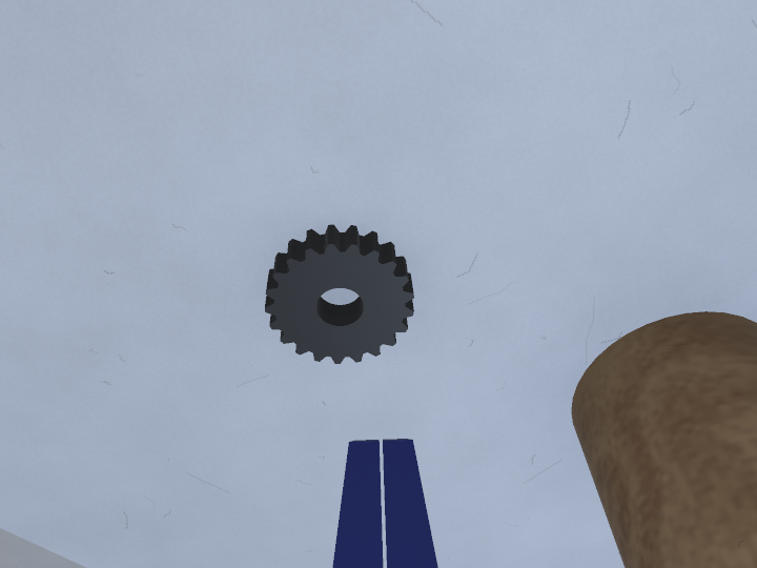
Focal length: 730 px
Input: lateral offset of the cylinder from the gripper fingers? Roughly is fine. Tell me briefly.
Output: 70 mm to the right, roughly.
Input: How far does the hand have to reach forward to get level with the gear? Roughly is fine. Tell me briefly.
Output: Something like 50 mm.
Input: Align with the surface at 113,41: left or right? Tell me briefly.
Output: The answer is left.
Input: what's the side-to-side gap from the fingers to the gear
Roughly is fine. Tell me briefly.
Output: 9 mm to the left, approximately.
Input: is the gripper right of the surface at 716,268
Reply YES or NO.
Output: NO
